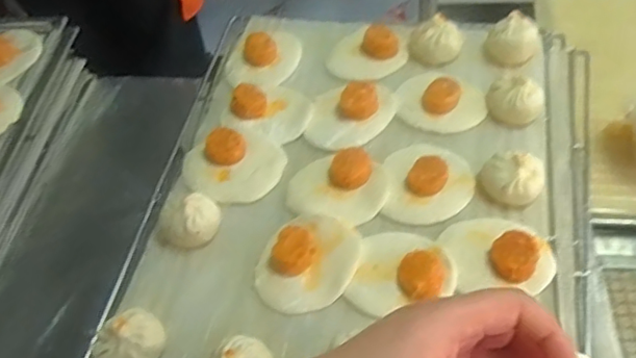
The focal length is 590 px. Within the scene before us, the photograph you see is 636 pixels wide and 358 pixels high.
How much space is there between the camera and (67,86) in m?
0.824

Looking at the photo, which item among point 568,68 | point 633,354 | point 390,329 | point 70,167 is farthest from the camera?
point 70,167

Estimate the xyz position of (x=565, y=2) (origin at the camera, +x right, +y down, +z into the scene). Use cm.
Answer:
(34.1, -24.3, 80.6)

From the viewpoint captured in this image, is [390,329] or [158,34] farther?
[158,34]

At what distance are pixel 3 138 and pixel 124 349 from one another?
37.2cm

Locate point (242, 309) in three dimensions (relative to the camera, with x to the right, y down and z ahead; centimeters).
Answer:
(-6.7, 11.6, 52.7)

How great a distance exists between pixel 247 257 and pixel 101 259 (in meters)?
0.213

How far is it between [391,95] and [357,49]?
0.309 feet

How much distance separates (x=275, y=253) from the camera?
53.1cm

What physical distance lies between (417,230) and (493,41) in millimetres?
250

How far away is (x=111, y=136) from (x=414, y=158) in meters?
0.440

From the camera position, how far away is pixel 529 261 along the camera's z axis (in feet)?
1.608

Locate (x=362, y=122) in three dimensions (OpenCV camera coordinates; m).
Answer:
(0.048, -0.060, 0.633)

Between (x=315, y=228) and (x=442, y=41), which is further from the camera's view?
(x=442, y=41)

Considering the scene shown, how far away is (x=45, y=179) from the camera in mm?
758

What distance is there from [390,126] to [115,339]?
0.342 meters

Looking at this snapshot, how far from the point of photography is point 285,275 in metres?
0.530

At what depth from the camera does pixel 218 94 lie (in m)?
0.700

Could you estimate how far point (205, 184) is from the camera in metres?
0.610

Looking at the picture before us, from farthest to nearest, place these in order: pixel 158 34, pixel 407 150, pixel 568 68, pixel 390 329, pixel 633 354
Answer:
pixel 158 34 > pixel 568 68 > pixel 407 150 > pixel 633 354 > pixel 390 329

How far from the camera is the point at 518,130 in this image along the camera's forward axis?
610mm

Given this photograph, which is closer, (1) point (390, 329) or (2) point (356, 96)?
(1) point (390, 329)

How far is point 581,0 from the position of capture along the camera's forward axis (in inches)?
31.76
